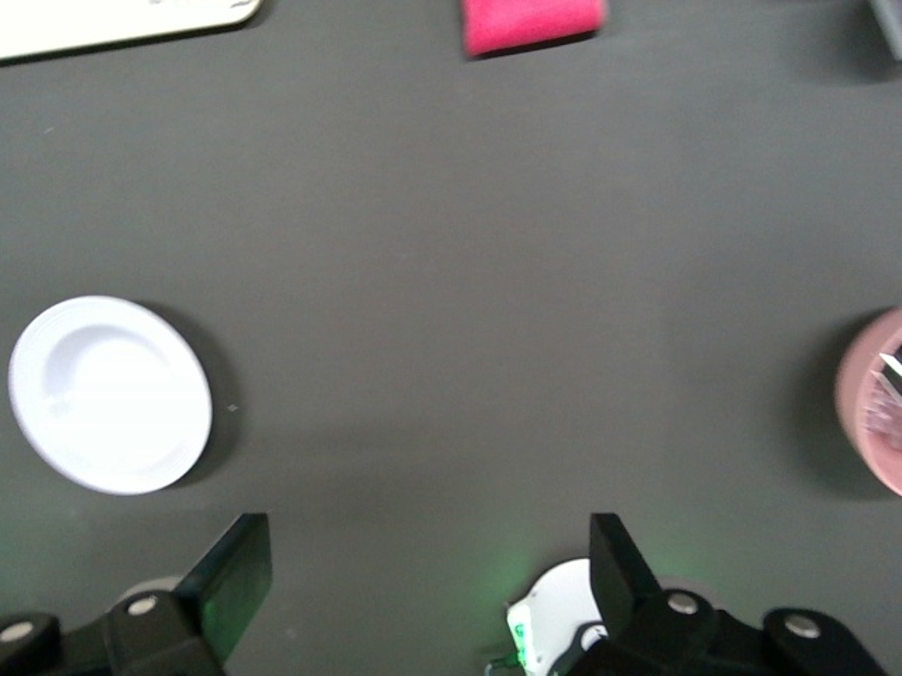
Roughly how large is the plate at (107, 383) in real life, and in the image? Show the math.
Physical size ~ 22.2 cm
Opposite edges: (34, 320), (186, 471)
Apparent size = sqrt((186 - 34)**2 + (471 - 320)**2) = 214 px
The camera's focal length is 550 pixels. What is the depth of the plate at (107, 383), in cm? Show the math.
Distance from the camera = focal length * physical size / apparent size = 550 * 22.2 / 214 = 57.1 cm
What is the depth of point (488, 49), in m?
0.49
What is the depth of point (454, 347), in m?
0.56
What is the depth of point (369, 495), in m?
0.61
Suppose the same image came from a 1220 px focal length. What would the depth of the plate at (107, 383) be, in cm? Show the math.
Distance from the camera = focal length * physical size / apparent size = 1220 * 22.2 / 214 = 126.6 cm
